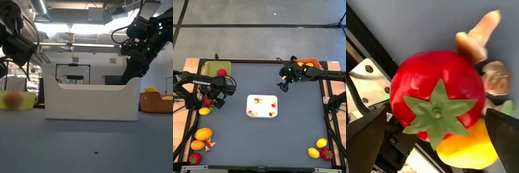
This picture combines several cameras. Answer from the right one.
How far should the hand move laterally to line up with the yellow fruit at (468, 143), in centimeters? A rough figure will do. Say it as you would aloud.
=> Right by four centimetres.
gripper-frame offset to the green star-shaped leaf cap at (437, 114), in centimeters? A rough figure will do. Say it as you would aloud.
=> Right by zero centimetres, then up by one centimetre, then back by one centimetre.
